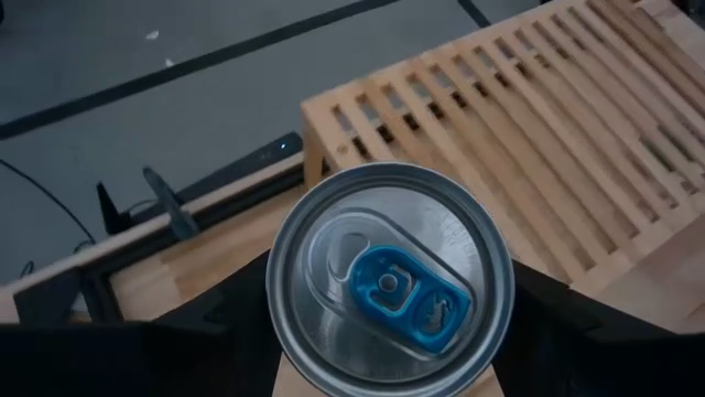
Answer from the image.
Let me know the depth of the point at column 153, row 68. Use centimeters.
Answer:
146.4 centimeters.
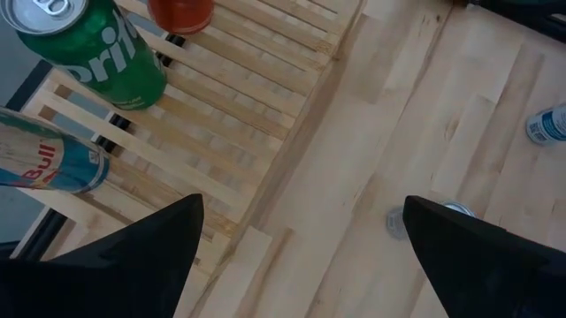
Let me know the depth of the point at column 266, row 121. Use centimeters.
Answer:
29.5 centimeters.
